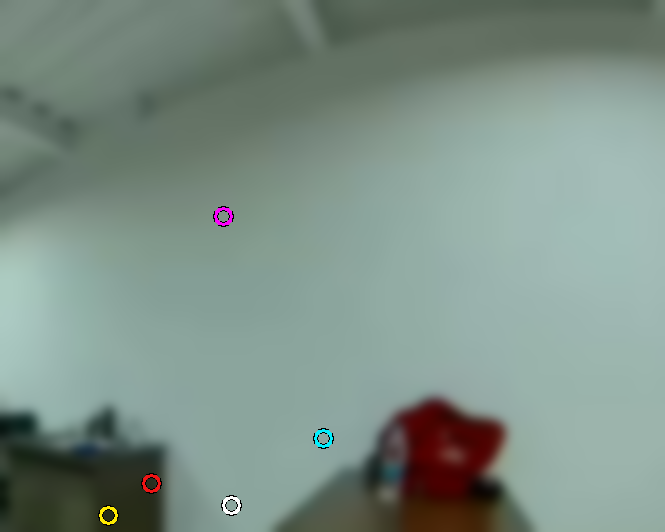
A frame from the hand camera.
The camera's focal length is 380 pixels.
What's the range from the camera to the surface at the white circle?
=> 1.39m
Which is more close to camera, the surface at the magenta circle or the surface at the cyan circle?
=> The surface at the cyan circle
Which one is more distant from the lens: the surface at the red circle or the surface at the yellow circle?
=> The surface at the red circle
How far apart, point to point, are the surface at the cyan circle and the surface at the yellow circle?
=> 0.98m
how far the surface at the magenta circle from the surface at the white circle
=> 1.36m
